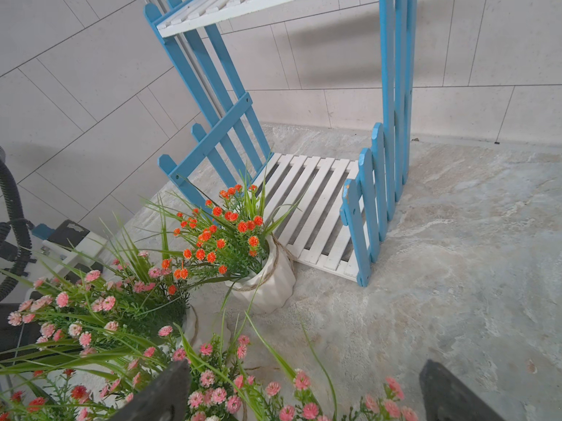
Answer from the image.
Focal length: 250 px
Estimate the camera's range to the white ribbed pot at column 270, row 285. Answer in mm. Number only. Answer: 319
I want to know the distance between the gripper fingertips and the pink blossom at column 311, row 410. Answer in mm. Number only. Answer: 75
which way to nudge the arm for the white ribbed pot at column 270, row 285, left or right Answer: left
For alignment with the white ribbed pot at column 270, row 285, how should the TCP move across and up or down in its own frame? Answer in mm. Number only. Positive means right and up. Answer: [-48, -113]
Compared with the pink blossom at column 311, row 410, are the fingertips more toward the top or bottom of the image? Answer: top
